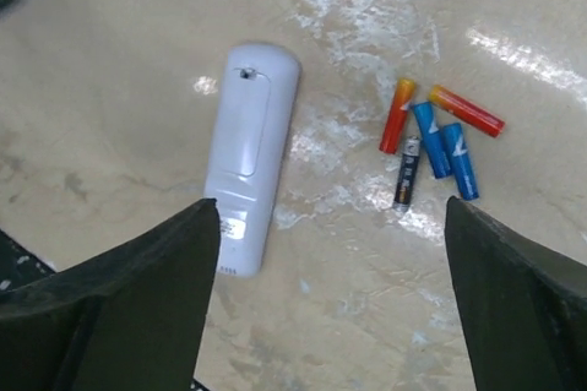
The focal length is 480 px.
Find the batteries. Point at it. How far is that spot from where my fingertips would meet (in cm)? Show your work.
Where the fingertips would meet: pixel (331, 209), depth ≈ 14.9 cm
Batteries: pixel (434, 144), depth ≈ 26.5 cm
Ahead = object depth − fingertip depth = 26.5 − 14.9 = 11.6 cm
Right of the fingertips ≈ 5.6 cm
Down from the fingertips ≈ -2.2 cm
Straight-line distance = √(ahead² + right² + down²) = √(11.6² + 5.6² + (-2.2)²) = 13.1 cm
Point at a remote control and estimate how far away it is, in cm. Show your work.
Position in the image: (251, 156)
Edge pixels: (224, 272), (267, 44)
Size in pixels = √((267 − 224)² + (272 − 44)²) = 232 px
Actual size ≈ 14.0 cm
Distance from the camera = focal length × actual size / size in pixels = 480 × 14.0 / 232 = 29.0 cm
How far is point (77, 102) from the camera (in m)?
0.338
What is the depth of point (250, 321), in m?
0.320
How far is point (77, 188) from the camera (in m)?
0.347
